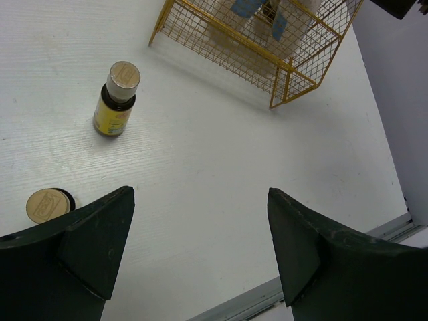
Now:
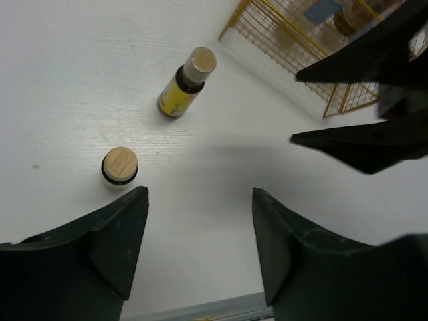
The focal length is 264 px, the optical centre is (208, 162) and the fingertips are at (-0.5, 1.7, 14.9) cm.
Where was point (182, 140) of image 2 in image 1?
[127, 158]
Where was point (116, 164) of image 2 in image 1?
[42, 209]
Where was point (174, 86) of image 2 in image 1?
[102, 106]
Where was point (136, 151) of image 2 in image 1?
[78, 180]
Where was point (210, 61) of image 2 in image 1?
[133, 75]
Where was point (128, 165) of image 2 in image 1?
[55, 209]
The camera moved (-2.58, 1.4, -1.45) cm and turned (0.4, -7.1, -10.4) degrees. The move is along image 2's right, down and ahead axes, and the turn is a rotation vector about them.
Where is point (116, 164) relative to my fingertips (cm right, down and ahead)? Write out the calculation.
Same point in image 1: (42, 209)
Lens distortion: small
Corrected for the turn = (42, 209) rotated by (-0.4, 7.1, 10.4) degrees = (79, 182)
Disparity in x = 79 - 116 = -37 px
Pixels from centre = 79 - 208 = -129 px
Depth = (focal length * move right - pixels from centre * move ahead) / disparity = (264 * (-2.58) - (-129) * (-1.45)) / (-37) = (-681.12 - 187.05) / (-37) = -868.17 / (-37) = 23.5 cm
Right of the camera = (x - centre x) * depth / focal length = (116 - 208) * 23.5 / 264 = -8.2 cm
Down from the camera = (y - centre y) * depth / focal length = (164 - 162) * 23.5 / 264 = 0.2 cm
Offset = (right, down, depth) - fingertips = (-8.2, 0.2, 23.5) - (-0.5, 1.7, 14.9) = (-7.7, -1.5, 8.6) cm
Between the fingers? no
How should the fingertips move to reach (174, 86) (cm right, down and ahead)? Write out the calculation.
Same point in image 1: (102, 106)
Lens distortion: small
Corrected for the turn = (102, 106) rotated by (-0.4, 7.1, 10.4) degrees = (149, 95)
Disparity in x = 149 - 174 = -25 px
Pixels from centre = 149 - 208 = -59 px
Depth = (focal length * move right - pixels from centre * move ahead) / disparity = (264 * (-2.58) - (-59) * (-1.45)) / (-25) = (-681.12 - 85.55) / (-25) = -766.67 / (-25) = 30.7 cm
Right of the camera = (x - centre x) * depth / focal length = (174 - 208) * 30.7 / 264 = -4.0 cm
Down from the camera = (y - centre y) * depth / focal length = (86 - 162) * 30.7 / 264 = -8.8 cm
Offset = (right, down, depth) - fingertips = (-4.0, -8.8, 30.7) - (-0.5, 1.7, 14.9) = (-3.5, -10.5, 15.8) cm
Between the fingers? no
